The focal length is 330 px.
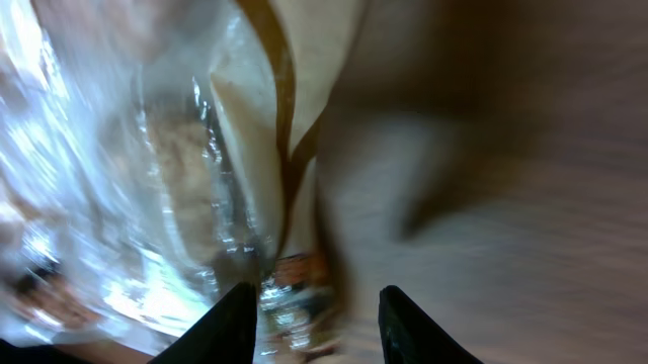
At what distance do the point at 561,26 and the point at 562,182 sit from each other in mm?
37

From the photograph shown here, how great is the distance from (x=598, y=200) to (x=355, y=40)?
2.81 inches

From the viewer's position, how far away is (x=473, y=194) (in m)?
0.090

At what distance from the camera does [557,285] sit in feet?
0.320

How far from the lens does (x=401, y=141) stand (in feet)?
0.289

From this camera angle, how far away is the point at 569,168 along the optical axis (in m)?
0.078

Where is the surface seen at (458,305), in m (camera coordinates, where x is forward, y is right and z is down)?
(0.115, 0.049, 0.044)

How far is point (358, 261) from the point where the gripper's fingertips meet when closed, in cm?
2.8

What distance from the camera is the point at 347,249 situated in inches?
4.61

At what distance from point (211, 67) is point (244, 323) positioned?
0.067 meters

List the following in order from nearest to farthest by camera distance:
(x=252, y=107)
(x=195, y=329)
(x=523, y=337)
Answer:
(x=195, y=329), (x=252, y=107), (x=523, y=337)

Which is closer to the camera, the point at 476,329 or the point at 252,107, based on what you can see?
the point at 252,107

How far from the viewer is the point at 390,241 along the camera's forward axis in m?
0.109

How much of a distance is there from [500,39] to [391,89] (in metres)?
0.025

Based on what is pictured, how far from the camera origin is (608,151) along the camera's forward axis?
7.3 cm

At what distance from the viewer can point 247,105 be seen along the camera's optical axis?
9.0cm

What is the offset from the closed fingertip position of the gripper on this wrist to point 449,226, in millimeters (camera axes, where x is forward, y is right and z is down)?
(3, 39, -21)

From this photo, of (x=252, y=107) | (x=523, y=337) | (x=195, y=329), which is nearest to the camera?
(x=195, y=329)

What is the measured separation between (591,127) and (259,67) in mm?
80

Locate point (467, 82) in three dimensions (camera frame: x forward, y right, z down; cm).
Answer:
(7.5, 3.4, -2.3)

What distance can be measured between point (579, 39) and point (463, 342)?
10.9 centimetres

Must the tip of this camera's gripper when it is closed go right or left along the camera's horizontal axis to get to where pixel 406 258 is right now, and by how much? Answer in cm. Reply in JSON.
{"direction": "right", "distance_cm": 2.9}

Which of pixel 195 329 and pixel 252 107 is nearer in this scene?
pixel 195 329

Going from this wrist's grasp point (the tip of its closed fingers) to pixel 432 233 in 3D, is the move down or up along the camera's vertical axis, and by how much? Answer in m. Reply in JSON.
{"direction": "up", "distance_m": 0.019}

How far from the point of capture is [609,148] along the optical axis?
0.073 m

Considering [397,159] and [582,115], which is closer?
[582,115]

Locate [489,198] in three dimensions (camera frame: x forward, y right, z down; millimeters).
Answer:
(89, 46, 5)
